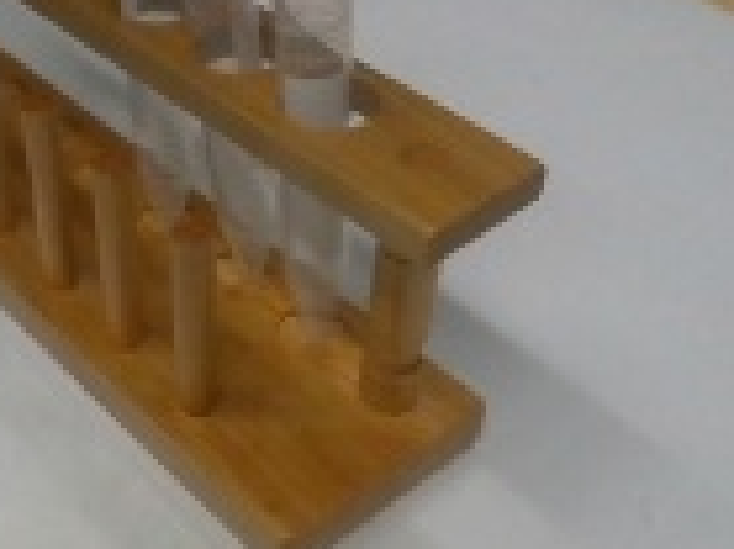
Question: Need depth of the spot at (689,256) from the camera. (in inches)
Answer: around 14.5 in

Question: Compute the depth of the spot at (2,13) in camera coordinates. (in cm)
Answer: around 44.6 cm

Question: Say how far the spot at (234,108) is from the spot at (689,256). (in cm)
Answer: around 16.8 cm

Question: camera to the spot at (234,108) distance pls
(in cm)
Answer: around 25.5 cm

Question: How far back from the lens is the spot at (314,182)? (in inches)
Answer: around 9.6 in

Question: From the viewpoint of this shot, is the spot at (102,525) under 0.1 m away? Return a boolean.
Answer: false

